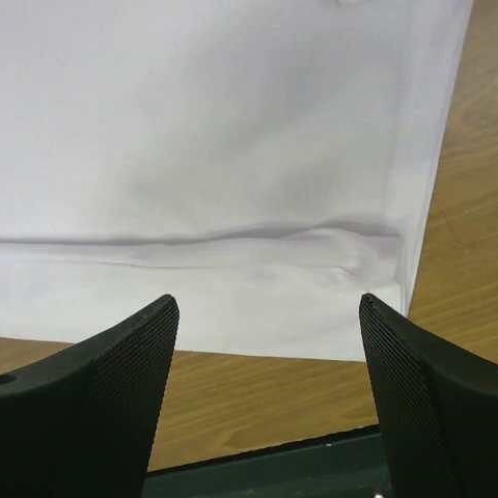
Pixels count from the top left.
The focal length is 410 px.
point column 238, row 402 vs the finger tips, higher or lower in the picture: lower
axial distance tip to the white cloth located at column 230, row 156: 3.2 inches
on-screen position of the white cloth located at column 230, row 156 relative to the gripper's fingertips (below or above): above
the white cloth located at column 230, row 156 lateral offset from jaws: 0.7 inches to the left
